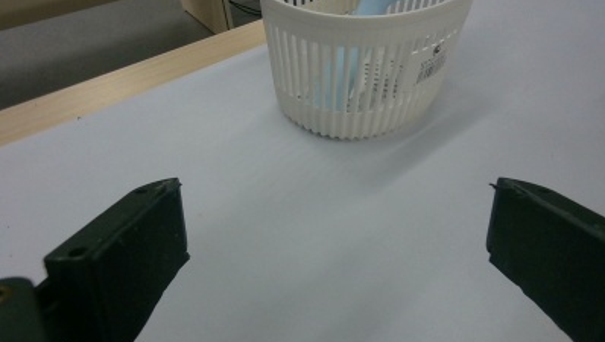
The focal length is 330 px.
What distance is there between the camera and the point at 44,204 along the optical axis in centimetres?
23.1

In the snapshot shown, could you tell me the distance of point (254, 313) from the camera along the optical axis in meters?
0.179

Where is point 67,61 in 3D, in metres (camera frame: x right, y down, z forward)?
(-1.151, -0.537, 1.627)

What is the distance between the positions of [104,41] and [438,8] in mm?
2010

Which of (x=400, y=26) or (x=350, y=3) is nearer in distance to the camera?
(x=400, y=26)

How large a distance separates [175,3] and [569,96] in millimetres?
2237

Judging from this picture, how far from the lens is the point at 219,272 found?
0.195 metres

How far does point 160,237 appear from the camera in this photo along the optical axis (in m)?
0.082

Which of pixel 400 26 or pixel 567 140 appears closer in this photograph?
pixel 400 26

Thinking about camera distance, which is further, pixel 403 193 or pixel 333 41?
pixel 403 193

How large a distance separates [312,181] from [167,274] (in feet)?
0.519

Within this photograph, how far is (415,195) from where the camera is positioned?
0.745 feet

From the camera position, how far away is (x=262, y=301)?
183 millimetres

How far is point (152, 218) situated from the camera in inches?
3.10

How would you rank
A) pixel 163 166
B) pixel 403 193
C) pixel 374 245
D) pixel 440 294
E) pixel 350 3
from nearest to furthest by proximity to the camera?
pixel 440 294 → pixel 374 245 → pixel 403 193 → pixel 163 166 → pixel 350 3

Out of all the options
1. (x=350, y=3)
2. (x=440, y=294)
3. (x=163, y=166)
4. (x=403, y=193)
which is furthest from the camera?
(x=350, y=3)

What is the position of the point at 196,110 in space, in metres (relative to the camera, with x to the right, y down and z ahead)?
(-0.094, -0.054, 0.296)

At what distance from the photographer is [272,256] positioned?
0.201m

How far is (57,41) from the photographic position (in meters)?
1.753

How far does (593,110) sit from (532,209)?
291 mm

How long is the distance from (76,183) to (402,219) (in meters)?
0.233

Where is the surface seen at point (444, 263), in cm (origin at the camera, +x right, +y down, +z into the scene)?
(8.5, 5.5, 19.4)

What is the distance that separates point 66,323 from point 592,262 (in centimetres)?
10.1
